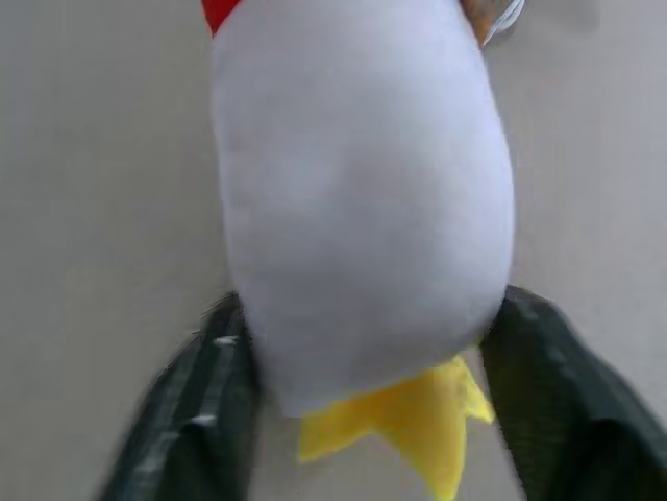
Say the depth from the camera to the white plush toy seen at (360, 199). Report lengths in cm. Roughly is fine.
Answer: Approximately 7 centimeters.
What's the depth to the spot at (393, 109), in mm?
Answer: Around 68 millimeters.
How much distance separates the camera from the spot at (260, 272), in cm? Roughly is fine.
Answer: Looks like 7 centimeters.
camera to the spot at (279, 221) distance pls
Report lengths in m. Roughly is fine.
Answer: Its depth is about 0.07 meters.
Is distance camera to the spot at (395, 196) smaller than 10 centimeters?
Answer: Yes.
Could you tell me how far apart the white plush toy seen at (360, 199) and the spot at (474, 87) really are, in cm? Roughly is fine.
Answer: They're about 3 centimeters apart.
